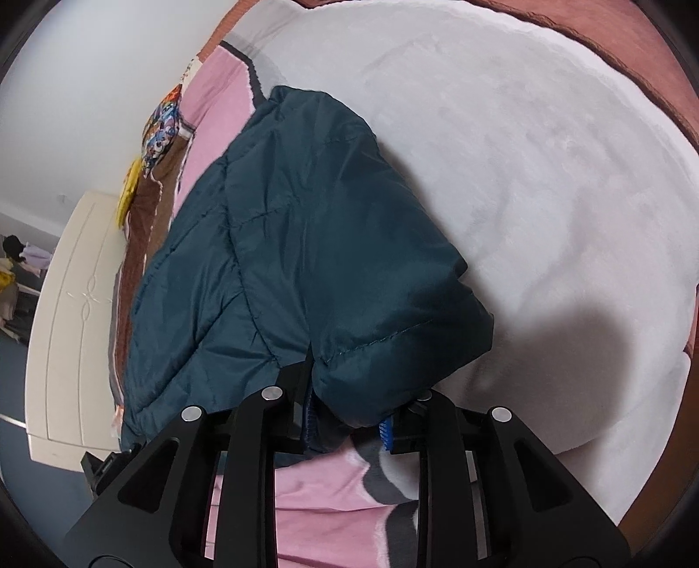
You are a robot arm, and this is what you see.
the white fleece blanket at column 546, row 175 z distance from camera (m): 0.110
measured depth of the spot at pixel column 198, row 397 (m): 0.149
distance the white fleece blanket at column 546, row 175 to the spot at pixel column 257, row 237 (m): 0.193
